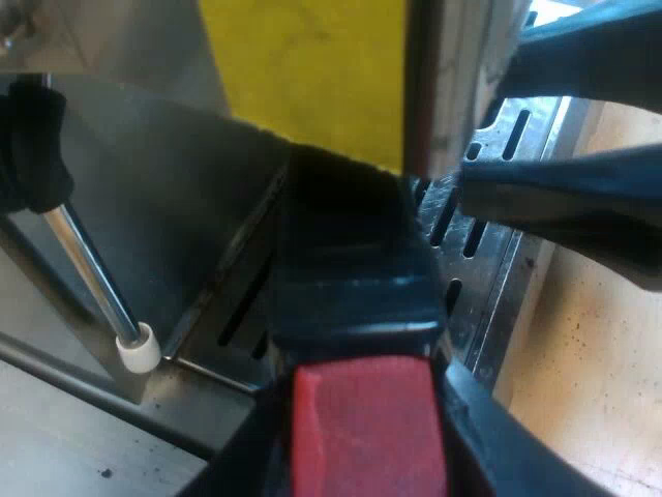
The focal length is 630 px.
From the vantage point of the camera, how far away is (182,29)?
76 mm

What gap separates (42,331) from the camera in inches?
9.16

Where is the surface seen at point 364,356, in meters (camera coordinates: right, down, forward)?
(0.003, 0.012, 0.082)

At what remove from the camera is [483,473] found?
0.224 ft

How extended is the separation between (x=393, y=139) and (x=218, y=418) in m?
0.193

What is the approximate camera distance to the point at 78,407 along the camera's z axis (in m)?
0.250

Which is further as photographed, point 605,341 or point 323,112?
point 605,341

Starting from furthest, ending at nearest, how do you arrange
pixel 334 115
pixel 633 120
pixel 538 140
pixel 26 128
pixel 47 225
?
pixel 633 120 → pixel 538 140 → pixel 47 225 → pixel 26 128 → pixel 334 115

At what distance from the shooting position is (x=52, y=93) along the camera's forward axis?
146mm

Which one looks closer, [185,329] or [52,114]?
[52,114]

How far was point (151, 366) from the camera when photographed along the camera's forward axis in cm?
22.4

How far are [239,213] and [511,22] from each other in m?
0.220

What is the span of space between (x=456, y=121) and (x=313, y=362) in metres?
0.035

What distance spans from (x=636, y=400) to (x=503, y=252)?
96 millimetres

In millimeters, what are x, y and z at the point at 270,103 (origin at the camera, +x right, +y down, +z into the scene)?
(-8, -20, 77)

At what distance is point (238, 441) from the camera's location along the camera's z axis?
0.076 metres

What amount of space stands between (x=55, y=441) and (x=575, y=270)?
258mm

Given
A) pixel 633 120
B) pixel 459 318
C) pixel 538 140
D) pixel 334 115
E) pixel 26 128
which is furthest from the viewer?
pixel 633 120

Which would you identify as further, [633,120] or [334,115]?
[633,120]

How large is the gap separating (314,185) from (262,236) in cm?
18.9

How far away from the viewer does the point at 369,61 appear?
66 millimetres

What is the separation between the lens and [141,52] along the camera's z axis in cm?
8.3

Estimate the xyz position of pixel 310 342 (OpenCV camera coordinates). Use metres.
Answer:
(-0.004, 0.010, 0.081)
